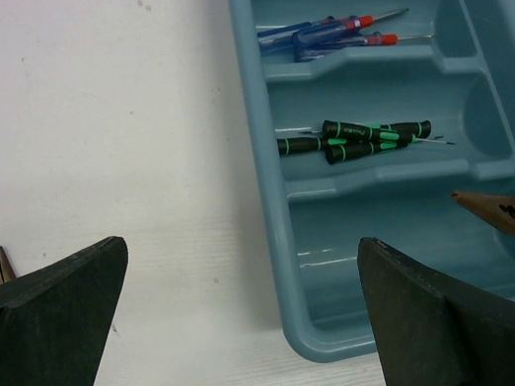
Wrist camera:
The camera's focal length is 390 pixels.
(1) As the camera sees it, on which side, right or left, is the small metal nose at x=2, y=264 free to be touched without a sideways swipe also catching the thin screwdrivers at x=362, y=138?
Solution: left
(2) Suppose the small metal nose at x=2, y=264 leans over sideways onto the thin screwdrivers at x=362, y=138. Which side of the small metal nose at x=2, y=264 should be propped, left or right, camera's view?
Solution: right
